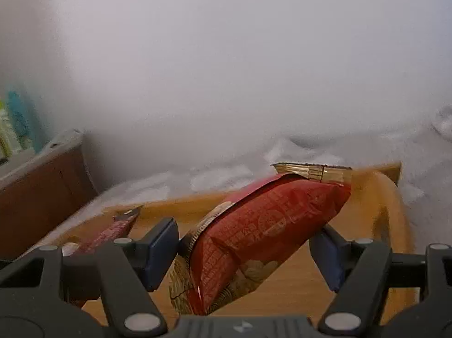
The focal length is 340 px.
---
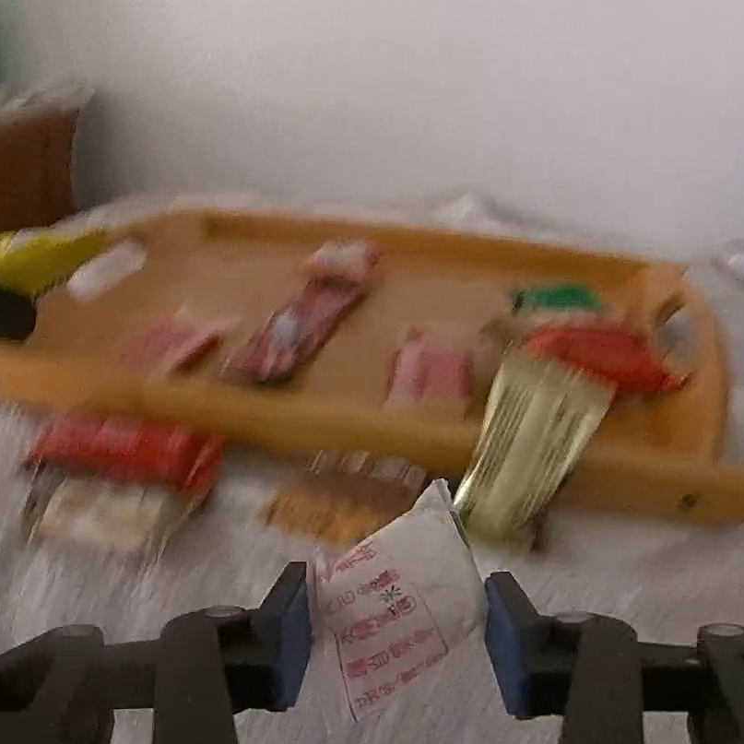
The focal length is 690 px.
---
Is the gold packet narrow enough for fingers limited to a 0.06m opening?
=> yes
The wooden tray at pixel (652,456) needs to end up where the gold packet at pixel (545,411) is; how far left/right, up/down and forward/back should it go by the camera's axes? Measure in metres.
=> left 0.043m; up 0.017m; back 0.008m
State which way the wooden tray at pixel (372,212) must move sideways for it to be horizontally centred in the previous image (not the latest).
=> left
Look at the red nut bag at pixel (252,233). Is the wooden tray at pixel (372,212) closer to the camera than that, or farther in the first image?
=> farther
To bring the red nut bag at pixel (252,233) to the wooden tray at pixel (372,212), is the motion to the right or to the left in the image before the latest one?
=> right
